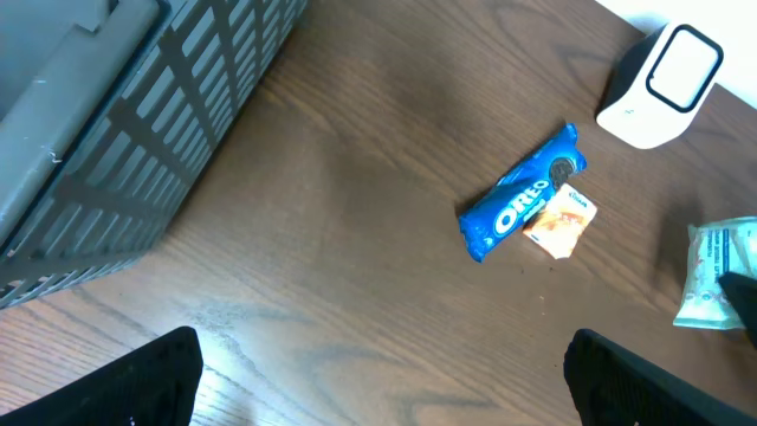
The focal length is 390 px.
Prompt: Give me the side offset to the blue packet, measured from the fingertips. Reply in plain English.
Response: My estimate is 0.16 metres to the right.

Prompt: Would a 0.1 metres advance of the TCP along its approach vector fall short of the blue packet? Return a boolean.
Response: true

